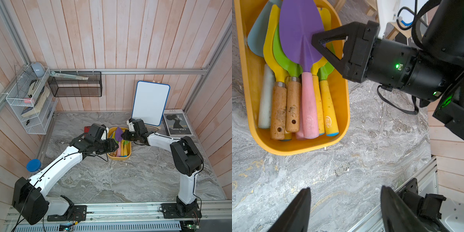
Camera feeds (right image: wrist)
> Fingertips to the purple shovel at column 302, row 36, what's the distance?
8.4 inches
